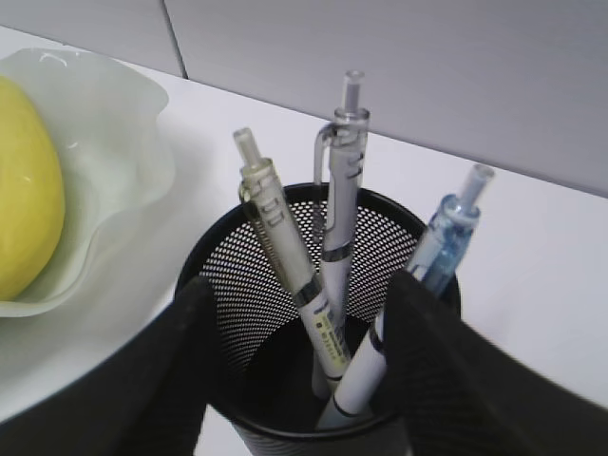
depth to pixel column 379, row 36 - 26 cm
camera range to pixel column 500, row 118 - 26 cm
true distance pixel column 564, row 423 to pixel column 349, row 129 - 9 cm
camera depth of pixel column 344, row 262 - 15 cm
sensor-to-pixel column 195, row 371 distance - 10 cm
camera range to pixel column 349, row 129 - 13 cm
